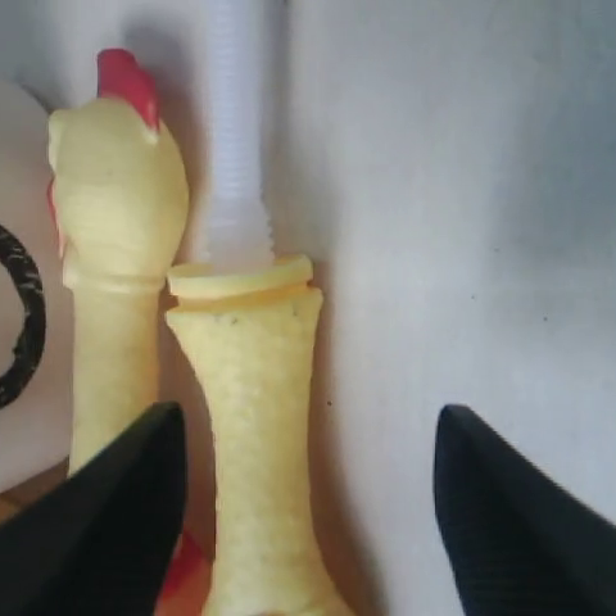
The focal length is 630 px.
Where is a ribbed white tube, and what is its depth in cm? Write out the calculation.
Position in the image: (239, 236)
Opposite edges: (209, 136), (261, 136)
Apparent size = 261 - 209 = 52 px
True size ≈ 1.3 cm
Distance = focal length * true size / apparent size = 630 * 1.3 / 52 = 15.8 cm
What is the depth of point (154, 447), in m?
0.097
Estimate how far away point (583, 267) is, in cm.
13.7
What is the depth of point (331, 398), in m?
0.181
